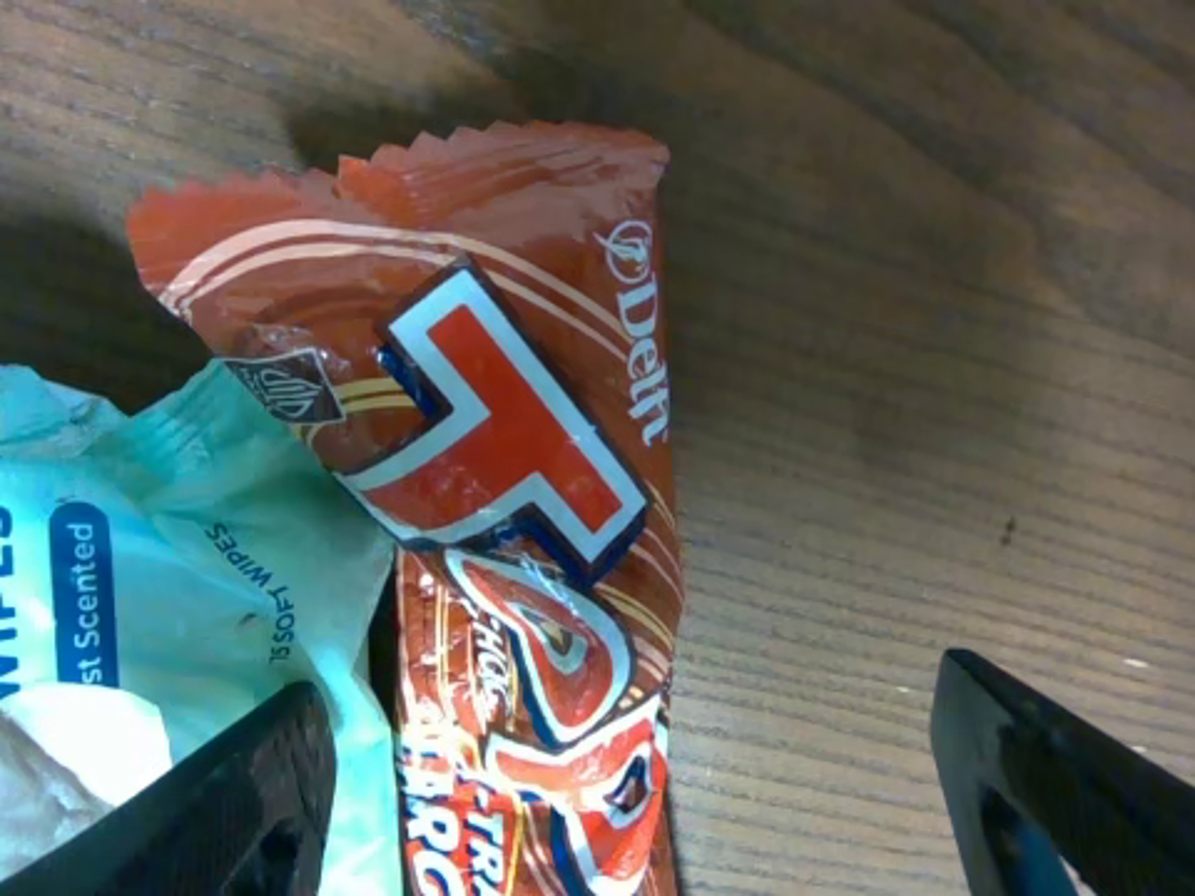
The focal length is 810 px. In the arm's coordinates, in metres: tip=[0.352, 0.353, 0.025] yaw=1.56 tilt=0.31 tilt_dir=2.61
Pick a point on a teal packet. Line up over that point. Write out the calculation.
Teal packet: pixel (73, 543)
Going straight down, the gripper lands at: (603, 740)
Error right in the image ≈ -0.053 m
Error up in the image ≈ 0.027 m
Image right, in the arm's axes = (cos(yaw), sin(yaw)) = (cos(1.56), sin(1.56)) = (0.011, 1.000)
Image up, in the arm's axes = (-sin(yaw), cos(yaw)) = (-1.000, 0.011)
Move = error right × image right + error up × image up = -0.053 × (0.011, 1.000) + 0.027 × (-1.000, 0.011) = (-0.028, -0.053) m
New position = tip + move = (0.352, 0.353) + (-0.028, -0.053) = (0.324, 0.300) m
Length of the move = √((-0.028)² + (-0.053)²) = 0.060 m
Lined up already (within 0.02 m)? 0.060 ≥ 0.02, so no
